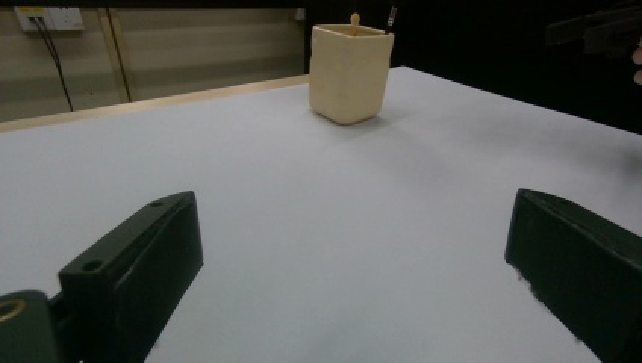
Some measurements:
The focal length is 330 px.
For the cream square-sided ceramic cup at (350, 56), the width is 99 millimeters.
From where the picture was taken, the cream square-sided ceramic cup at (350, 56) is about 376 millimeters away.
